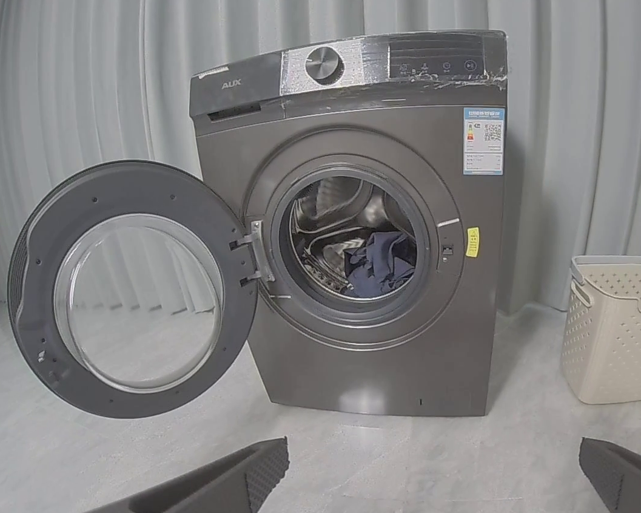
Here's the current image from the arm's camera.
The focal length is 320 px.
- Tell me the distance from the viewpoint to the point at x=166, y=416. Tell me briefly.
- Close to 91.6 centimeters.
- Tell me the distance from the viewpoint to the point at x=612, y=317. Tell me briefly.
- Close to 47.3 centimeters.
- Tell me the distance from the viewpoint to the point at x=629, y=434. Tell me briefly.
- Close to 43.6 centimeters.
